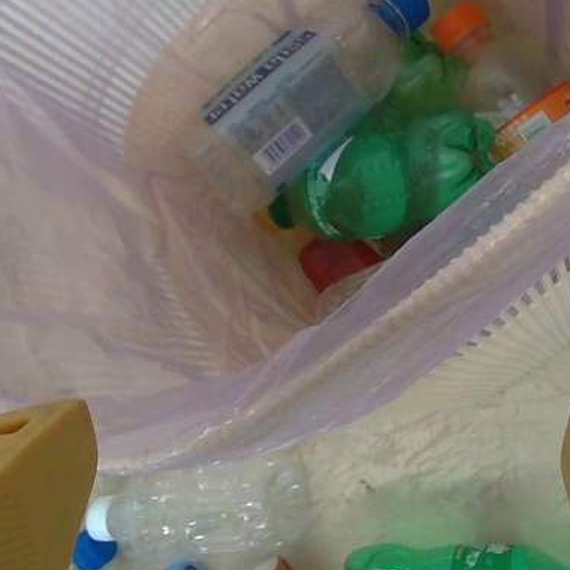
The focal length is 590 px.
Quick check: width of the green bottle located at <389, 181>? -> 5.8 cm
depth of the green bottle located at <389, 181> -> 32.9 cm
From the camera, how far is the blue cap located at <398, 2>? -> 33.3 cm
